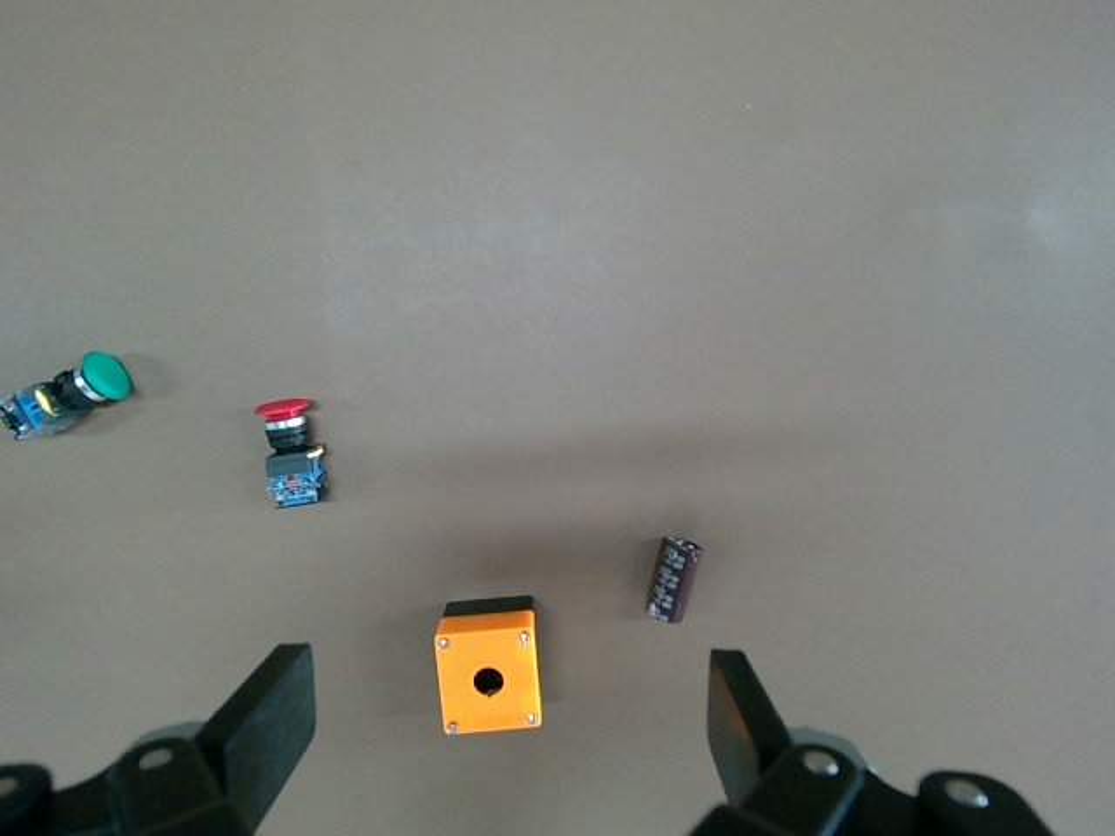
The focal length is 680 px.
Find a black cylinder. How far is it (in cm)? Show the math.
Position in the image: (678, 577)
Edges: (662, 620), (683, 539)
Apparent size = √((683 − 662)² + (620 − 539)²) = 84 px
Real size ≈ 6.6 cm
Distance from the camera = focal length × real size ÷ apparent size = 680 × 6.6 ÷ 84 = 53.4 cm
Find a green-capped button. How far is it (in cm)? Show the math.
Position in the image: (61, 392)
Edges: (54, 376), (78, 422)
Apparent size = √((78 − 54)² + (422 − 376)²) = 52 px
Real size ≈ 3.8 cm
Distance from the camera = focal length × real size ÷ apparent size = 680 × 3.8 ÷ 52 = 49.7 cm
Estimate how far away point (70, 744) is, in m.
0.548
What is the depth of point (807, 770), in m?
0.102
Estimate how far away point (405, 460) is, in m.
0.528
